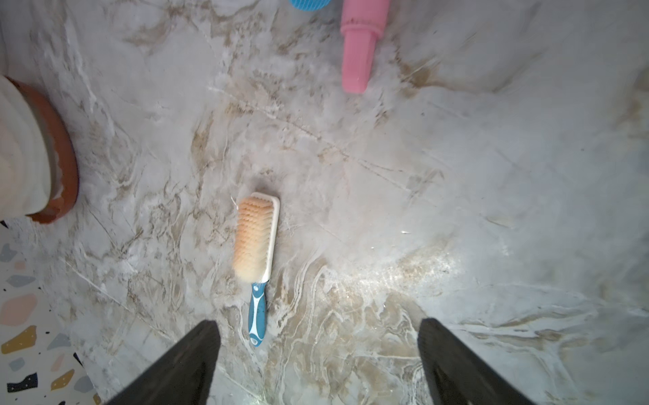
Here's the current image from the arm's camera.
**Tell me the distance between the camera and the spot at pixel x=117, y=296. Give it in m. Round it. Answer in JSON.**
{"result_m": 0.40}

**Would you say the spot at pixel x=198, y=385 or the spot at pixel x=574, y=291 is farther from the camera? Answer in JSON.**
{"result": "spot at pixel x=574, y=291"}

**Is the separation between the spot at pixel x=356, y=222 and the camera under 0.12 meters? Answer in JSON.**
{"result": false}

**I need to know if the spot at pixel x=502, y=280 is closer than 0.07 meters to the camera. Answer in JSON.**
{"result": false}

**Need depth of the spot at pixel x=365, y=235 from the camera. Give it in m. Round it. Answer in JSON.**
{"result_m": 0.22}

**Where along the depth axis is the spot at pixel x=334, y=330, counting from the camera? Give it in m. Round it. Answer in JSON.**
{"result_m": 0.25}

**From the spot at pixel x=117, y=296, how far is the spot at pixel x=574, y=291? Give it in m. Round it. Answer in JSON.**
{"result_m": 0.60}

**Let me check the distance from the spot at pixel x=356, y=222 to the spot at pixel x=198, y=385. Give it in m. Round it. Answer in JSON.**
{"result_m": 0.16}

